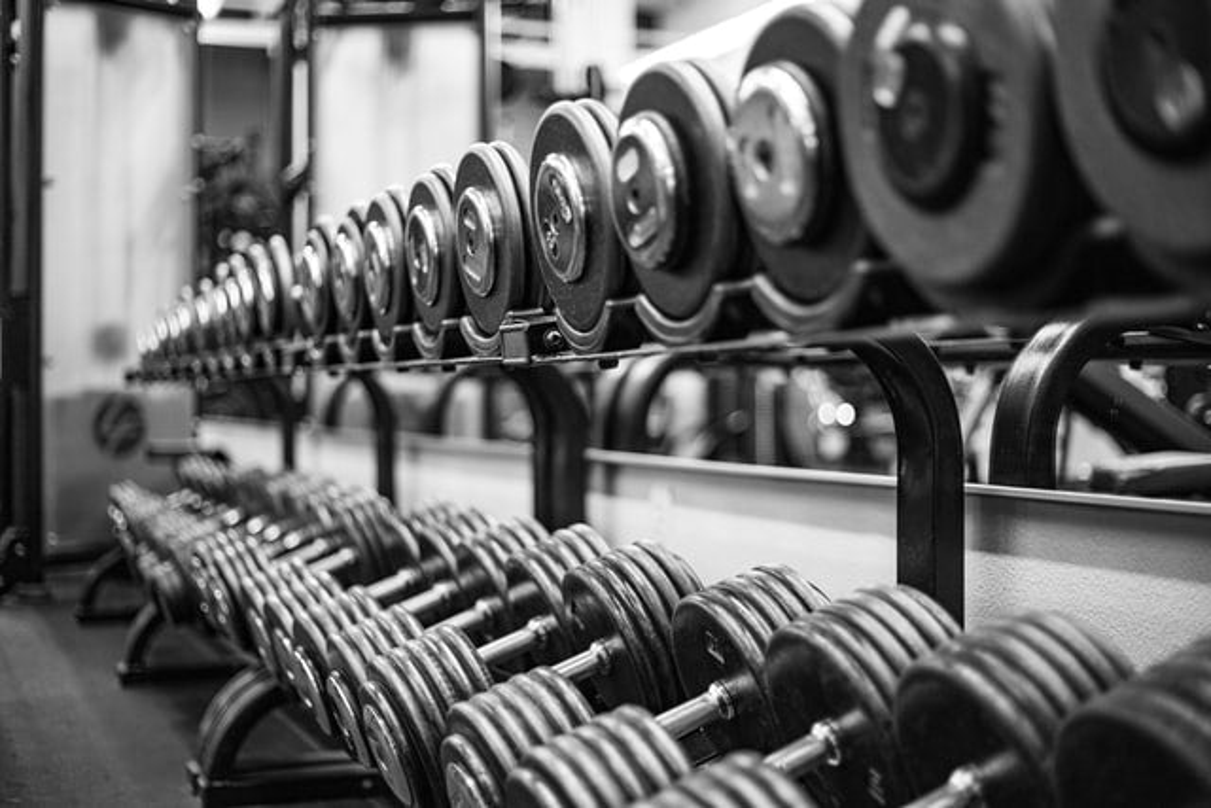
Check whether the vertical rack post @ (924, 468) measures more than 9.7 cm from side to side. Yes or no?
no

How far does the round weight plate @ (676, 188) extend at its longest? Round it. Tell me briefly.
It's about 20 cm long.

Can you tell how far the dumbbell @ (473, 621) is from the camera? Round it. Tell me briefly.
227 cm.

